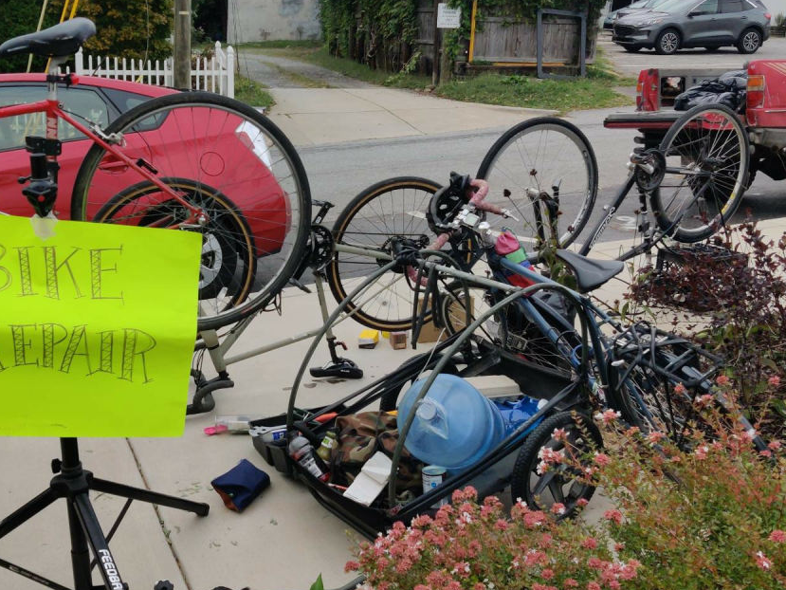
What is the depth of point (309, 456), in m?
3.242
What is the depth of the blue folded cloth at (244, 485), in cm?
332.4
